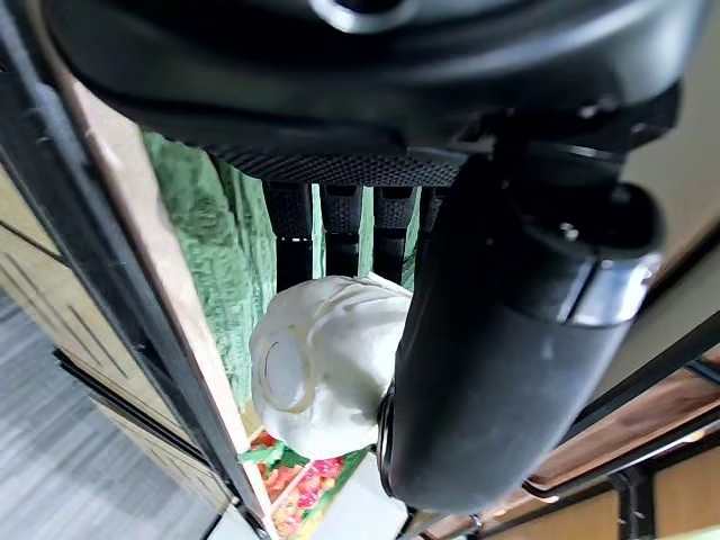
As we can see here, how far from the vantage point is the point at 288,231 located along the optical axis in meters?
0.137

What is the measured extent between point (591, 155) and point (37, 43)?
17.2 centimetres

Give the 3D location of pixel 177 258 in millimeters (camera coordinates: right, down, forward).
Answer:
(-115, -15, 198)

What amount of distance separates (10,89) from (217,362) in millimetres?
208

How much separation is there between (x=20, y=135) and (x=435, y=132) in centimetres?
19.6

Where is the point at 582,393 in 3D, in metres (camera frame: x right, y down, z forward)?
(0.034, 0.018, 0.057)

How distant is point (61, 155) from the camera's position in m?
0.148

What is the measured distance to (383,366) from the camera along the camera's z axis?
104 mm

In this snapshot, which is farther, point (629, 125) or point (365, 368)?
point (365, 368)

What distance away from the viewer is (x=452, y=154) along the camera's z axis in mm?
61

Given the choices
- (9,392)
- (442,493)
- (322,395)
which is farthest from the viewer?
(9,392)

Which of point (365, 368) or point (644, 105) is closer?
point (644, 105)

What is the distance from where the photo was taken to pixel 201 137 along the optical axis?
6.2cm

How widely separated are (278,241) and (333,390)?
0.071 m

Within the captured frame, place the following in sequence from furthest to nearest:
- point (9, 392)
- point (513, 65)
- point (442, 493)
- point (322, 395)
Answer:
point (9, 392)
point (322, 395)
point (442, 493)
point (513, 65)

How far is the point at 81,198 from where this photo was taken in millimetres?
164

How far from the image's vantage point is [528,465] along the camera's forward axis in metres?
0.068

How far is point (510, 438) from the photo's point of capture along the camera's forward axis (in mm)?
63

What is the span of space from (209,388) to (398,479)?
0.269 meters

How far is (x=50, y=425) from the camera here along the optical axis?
2.971 ft

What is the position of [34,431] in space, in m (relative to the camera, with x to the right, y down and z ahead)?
(-0.891, 0.385, 0.875)

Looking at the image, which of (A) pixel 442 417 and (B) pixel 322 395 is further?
(B) pixel 322 395
